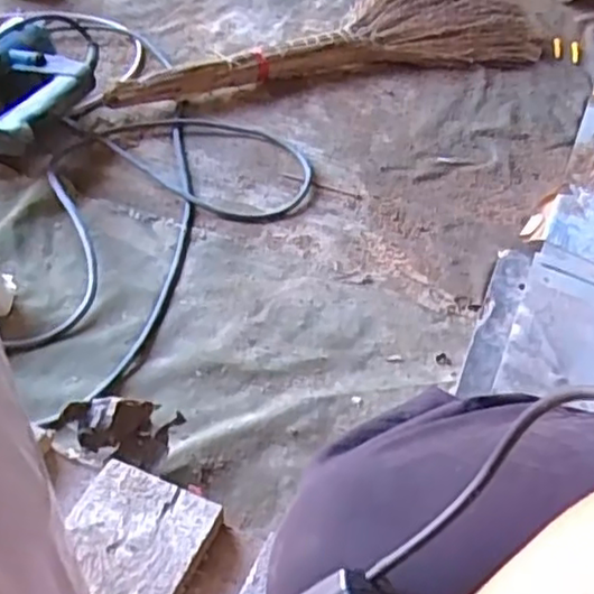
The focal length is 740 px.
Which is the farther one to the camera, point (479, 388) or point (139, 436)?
point (479, 388)

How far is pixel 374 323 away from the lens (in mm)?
787

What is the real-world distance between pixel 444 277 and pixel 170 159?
1.224ft

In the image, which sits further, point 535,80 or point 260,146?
point 535,80

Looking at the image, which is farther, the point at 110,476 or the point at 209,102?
the point at 209,102

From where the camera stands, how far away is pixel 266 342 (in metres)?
0.76

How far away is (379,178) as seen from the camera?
3.137ft

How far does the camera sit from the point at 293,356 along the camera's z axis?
2.474 feet

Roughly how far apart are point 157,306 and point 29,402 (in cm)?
15.8

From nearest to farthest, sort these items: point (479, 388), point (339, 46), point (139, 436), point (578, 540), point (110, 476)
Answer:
point (578, 540), point (110, 476), point (139, 436), point (479, 388), point (339, 46)

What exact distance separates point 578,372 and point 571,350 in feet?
0.09

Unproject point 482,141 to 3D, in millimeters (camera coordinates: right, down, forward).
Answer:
(262, -219, 1023)

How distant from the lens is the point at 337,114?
103.2 centimetres

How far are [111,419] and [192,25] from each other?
765 millimetres

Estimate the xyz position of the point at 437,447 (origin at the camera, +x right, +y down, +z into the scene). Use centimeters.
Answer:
(7.1, 7.5, 37.5)

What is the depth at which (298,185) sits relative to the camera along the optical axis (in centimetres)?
92.8

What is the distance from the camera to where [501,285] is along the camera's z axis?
82.1cm

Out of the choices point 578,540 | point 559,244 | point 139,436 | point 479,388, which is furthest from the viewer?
point 559,244

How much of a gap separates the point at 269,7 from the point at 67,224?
605 millimetres

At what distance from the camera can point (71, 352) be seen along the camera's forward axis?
0.74 metres

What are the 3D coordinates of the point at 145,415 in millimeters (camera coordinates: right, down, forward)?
(-127, 98, 644)

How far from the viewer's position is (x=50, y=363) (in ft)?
2.39

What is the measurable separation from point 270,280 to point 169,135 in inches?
11.02
